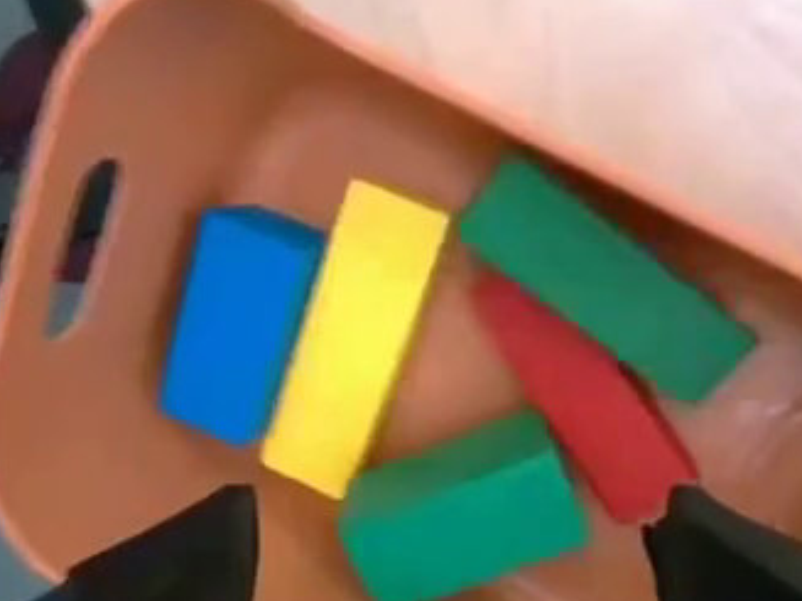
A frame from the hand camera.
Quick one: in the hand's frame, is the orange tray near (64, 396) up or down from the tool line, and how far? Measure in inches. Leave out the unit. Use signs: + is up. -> -0.8
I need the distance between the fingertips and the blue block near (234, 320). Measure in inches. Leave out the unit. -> 4.8
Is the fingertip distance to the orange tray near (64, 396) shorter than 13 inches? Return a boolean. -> true
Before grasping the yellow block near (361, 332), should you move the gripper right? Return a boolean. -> false
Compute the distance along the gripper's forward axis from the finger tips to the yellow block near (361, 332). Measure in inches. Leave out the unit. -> 4.4
